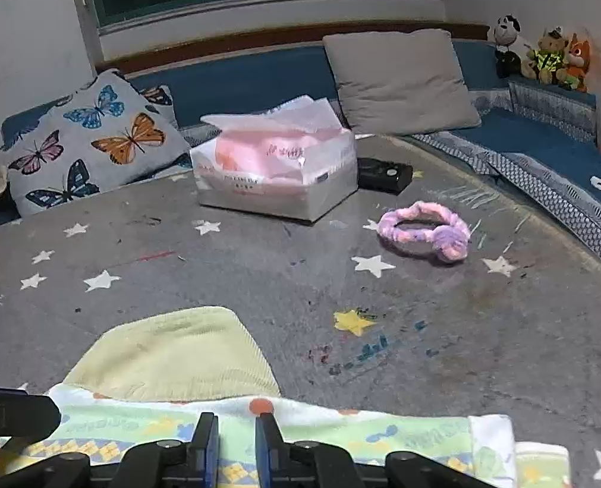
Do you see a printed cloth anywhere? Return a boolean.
true
